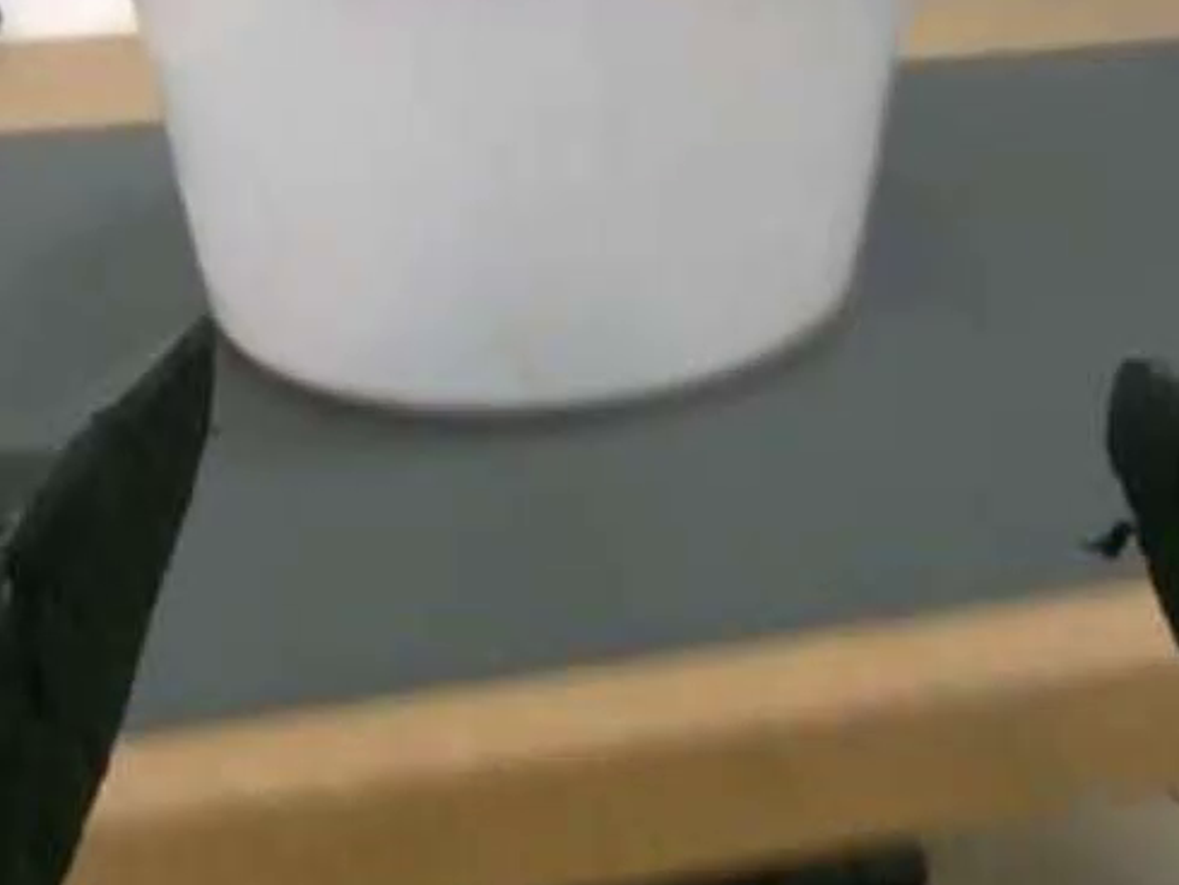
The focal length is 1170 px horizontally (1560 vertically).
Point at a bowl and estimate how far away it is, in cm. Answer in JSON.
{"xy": [525, 131], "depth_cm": 24.3}
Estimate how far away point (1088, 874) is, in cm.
127.2
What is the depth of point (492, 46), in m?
0.235
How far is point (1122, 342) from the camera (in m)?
0.300
